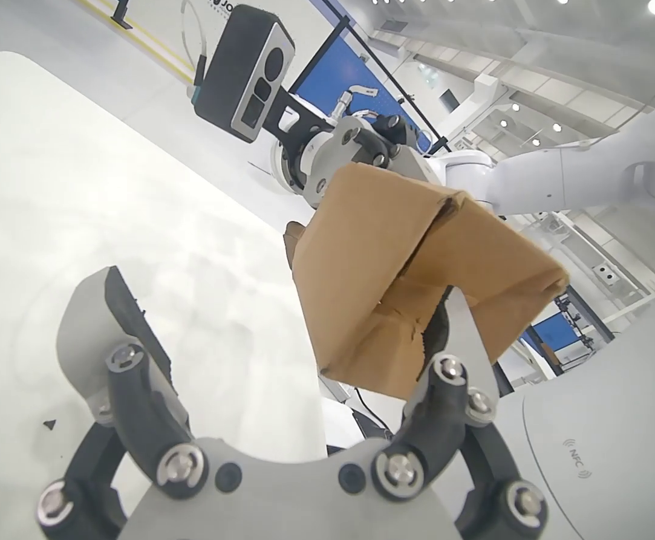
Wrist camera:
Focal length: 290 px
1. Estimate how far from the lens the spot at (426, 30) is. Report lengths in inches. A rough figure will do. Answer in a sentence.
That's 237 in.
2. Report the depth value at the spot at (65, 340). Report lengths in inches. A rough figure will do. Answer in a sentence.
That's 3 in.
3. What's the z-distance of the spot at (484, 135) from the camera in inches? A rough figure will do. Tell me briefly.
About 237 in.
4. What's the distance to the spot at (571, 472) from the camera position in inches? A rough figure will do. Answer in a sentence.
It's about 11 in away.
5. How far does the spot at (599, 433) lie from the point of view of this shot in inches? A rough figure will do. Tell me briefly.
About 11 in from the camera.
6. the depth at the spot at (34, 248) in inches? A rough figure will do. Tell me briefly.
Somewhere near 9 in.
7. How far is the spot at (193, 251) from me, looking through this camera in inches? A rough figure will do. Tell me briefly.
Estimated at 16 in.
